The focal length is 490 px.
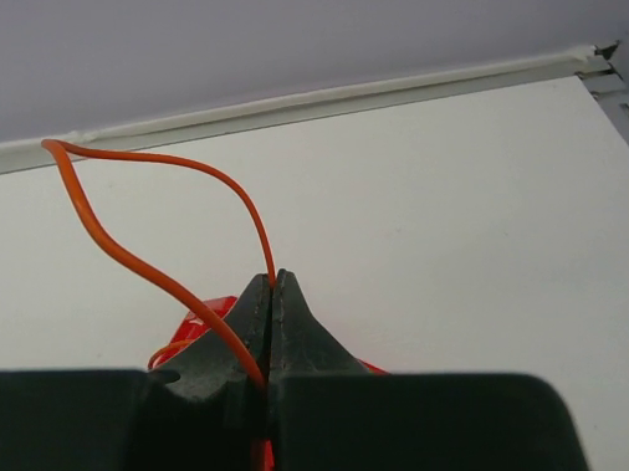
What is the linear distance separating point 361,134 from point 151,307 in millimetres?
238

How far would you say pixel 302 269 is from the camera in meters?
0.379

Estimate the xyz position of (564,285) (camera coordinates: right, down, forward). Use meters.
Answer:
(0.183, 0.036, 0.366)

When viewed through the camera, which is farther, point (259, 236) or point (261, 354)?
point (259, 236)

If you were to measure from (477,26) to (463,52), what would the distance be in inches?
1.20

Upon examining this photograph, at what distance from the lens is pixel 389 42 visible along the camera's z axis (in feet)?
1.519

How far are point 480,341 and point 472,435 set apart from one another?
33.7cm

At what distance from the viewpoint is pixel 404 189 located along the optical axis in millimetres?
417

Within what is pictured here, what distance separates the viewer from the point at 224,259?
0.386 metres

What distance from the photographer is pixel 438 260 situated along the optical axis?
14.96 inches

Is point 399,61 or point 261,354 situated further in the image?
point 399,61

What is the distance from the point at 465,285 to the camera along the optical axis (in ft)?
1.210

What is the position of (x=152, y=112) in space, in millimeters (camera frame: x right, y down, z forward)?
(-161, -122, 475)

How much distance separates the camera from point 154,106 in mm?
470

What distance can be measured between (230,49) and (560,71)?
1.082ft

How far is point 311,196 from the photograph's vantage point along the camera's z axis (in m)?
0.416

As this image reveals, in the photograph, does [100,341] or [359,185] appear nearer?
[100,341]
